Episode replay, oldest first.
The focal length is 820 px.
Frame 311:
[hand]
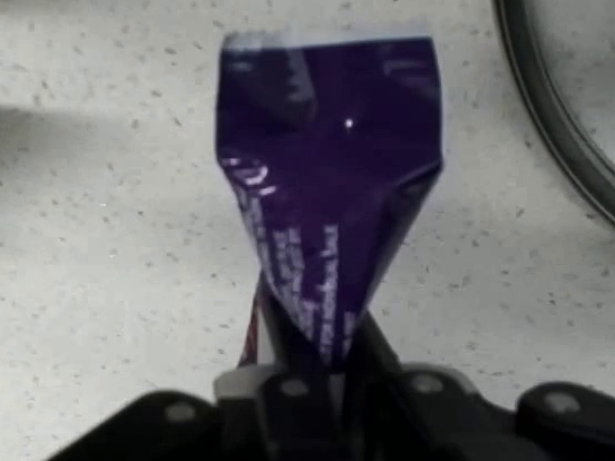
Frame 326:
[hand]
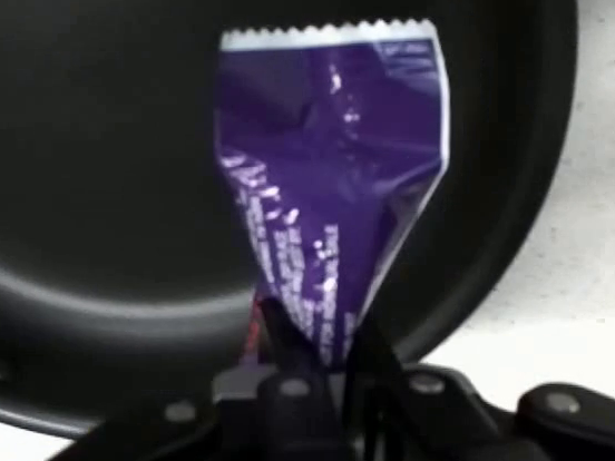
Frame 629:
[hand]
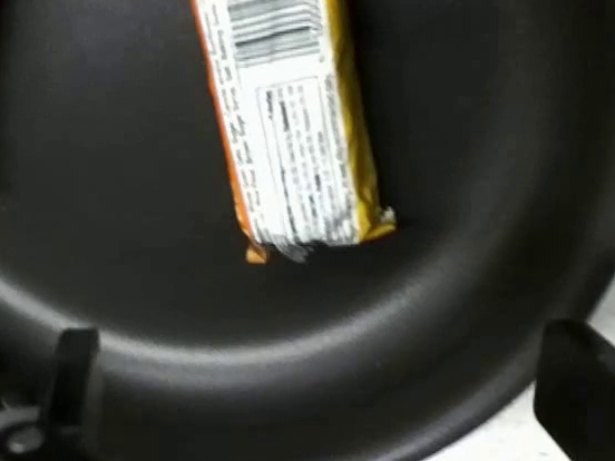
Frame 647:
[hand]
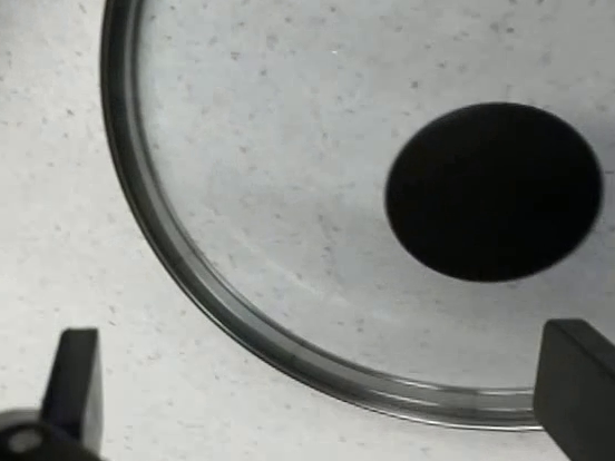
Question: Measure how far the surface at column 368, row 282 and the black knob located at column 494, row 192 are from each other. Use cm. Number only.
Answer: 10.7

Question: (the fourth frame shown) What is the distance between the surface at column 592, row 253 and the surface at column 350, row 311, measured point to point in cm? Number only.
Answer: 9.5

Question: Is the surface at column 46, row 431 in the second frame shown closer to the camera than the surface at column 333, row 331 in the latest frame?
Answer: Yes

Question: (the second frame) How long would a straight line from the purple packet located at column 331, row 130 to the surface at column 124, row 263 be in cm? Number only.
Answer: 19.8

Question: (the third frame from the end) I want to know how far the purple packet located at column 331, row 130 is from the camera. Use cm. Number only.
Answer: 15.2

